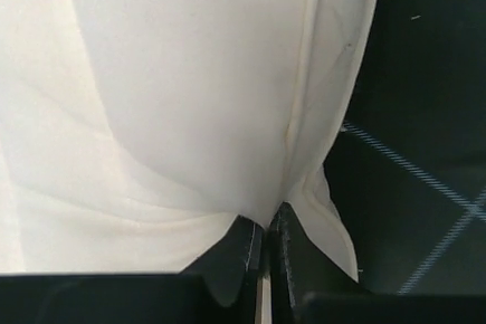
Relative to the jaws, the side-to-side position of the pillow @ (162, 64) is 48 mm left.
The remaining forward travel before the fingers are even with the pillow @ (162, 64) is 78 mm.
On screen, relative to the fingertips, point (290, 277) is lower.
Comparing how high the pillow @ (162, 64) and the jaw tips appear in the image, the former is higher.
